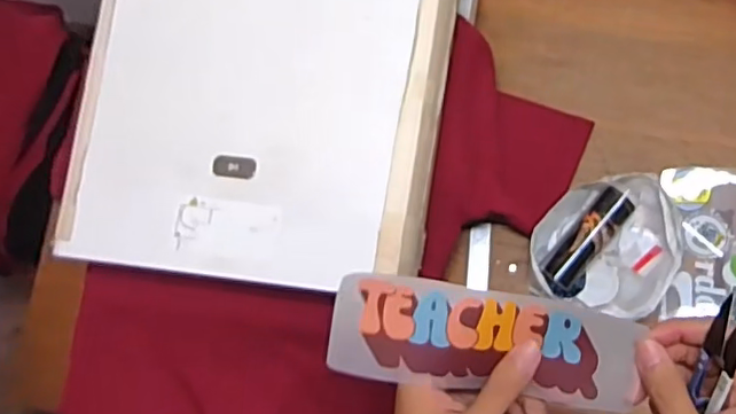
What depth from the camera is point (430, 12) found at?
76.7 cm

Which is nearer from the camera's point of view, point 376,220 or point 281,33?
point 376,220

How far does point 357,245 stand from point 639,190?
36.0cm

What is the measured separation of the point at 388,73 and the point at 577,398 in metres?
0.485

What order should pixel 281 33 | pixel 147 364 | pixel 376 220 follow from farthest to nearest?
1. pixel 147 364
2. pixel 281 33
3. pixel 376 220

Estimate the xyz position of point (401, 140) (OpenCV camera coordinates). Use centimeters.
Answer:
(4.1, -7.0, 74.0)

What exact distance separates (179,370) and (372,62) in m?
0.450

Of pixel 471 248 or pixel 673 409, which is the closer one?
pixel 673 409

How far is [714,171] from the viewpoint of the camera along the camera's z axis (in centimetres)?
79.2

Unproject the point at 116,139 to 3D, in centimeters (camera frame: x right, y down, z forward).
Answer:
(-27.0, -6.9, 82.9)

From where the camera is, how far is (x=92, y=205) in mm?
818

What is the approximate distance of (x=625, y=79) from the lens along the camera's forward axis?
871 millimetres

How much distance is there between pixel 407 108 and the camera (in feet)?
2.450

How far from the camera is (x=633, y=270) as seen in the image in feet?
2.569

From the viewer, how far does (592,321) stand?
35.2 cm

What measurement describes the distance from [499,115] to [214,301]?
42.9 centimetres

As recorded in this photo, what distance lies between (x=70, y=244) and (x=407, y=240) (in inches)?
14.71

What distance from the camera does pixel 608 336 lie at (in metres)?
0.349

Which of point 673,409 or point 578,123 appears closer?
point 673,409

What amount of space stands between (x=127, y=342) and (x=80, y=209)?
184mm

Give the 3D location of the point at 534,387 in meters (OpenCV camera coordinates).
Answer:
(0.095, 0.103, 0.362)

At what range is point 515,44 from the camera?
0.920 meters

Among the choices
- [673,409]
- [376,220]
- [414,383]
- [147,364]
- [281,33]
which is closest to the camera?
[673,409]
